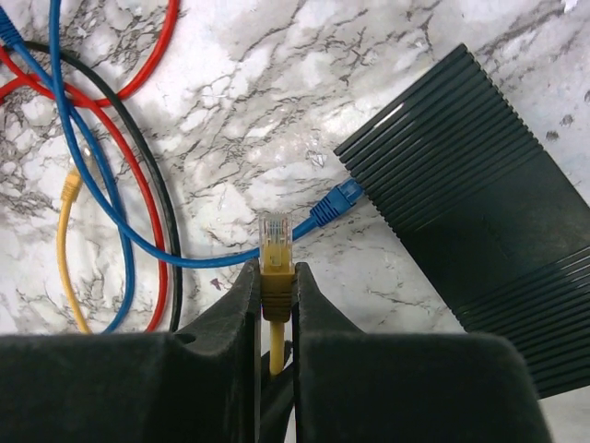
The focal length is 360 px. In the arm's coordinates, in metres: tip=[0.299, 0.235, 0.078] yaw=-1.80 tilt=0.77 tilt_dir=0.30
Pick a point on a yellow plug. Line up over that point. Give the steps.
Yellow plug: pixel (277, 269)
Where the gripper would land: (337, 236)
Offset right in the picture ≈ 0.008 m, after correcting for the viewing angle (in raw pixels, the point is left of the landing spot)
Offset up in the picture ≈ 0.007 m, after correcting for the viewing angle (in raw pixels, the point is below the landing spot)
Picture right, in the arm's axes = (cos(yaw), sin(yaw)) = (cos(-1.80), sin(-1.80)) = (-0.227, -0.974)
Picture up, in the arm's axes = (-sin(yaw), cos(yaw)) = (0.974, -0.227)
Move = offset right · picture right + offset up · picture up = 0.008 · (-0.227, -0.974) + 0.007 · (0.974, -0.227) = (0.005, -0.009) m
New position = tip + move = (0.299, 0.235) + (0.005, -0.009) = (0.304, 0.226) m
Length of the move = √(0.005² + (-0.009)²) = 0.010 m
Lined up before the move (within 0.02 m)? 0.010 < 0.02, so yes
